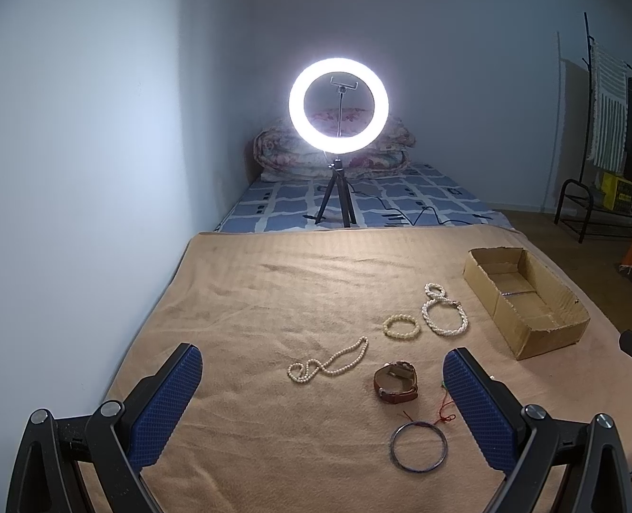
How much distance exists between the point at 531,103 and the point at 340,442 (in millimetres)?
2329

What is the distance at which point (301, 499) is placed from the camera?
0.231 m

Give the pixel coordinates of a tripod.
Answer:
(339, 108)

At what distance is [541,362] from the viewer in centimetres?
34.9

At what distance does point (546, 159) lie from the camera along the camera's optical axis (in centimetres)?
166.5

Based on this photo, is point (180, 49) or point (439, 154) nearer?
point (180, 49)

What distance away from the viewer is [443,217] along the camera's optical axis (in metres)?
0.897

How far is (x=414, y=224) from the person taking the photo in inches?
33.30

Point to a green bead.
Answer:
(445, 385)

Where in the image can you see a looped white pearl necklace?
(443, 312)

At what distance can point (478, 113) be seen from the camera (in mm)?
1560

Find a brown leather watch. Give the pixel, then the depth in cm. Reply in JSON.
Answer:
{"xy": [396, 382], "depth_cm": 36.5}

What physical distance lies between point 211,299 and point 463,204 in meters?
0.982

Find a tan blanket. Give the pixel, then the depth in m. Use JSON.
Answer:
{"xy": [272, 307], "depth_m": 0.519}

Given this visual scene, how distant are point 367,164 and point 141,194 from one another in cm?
104.0

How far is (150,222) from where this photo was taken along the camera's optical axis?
53.9 centimetres

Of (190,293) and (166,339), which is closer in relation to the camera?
(166,339)

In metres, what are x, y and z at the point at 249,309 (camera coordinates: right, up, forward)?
(-0.120, -0.095, 0.515)

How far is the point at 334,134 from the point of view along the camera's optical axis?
70.7 cm

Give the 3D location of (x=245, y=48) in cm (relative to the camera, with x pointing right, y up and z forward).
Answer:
(-34.5, 102.1, 114.7)

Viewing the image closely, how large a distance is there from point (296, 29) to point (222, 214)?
4.112ft

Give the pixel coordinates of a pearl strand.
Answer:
(327, 367)

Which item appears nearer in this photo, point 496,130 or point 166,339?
point 166,339
